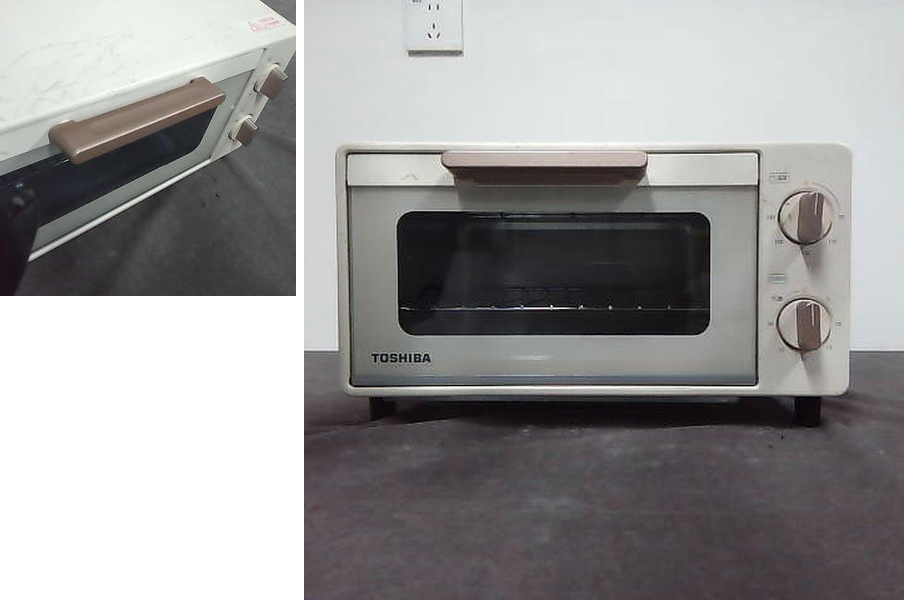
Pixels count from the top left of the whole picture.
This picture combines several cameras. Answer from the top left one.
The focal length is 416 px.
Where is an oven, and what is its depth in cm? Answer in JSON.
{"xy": [75, 30], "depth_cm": 30.7}
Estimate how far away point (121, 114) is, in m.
0.275
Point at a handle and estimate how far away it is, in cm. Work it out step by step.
Pixel: (137, 118)
Opposite edges: (132, 103), (144, 137)
Span in the image = sqrt((144 - 132)**2 + (137 - 103)**2) = 36 px
Real span ~ 2.5 cm
Depth = focal length * real span / span in the image = 416 * 2.5 / 36 = 28.9 cm
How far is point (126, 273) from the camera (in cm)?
40.2
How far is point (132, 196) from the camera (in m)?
0.438
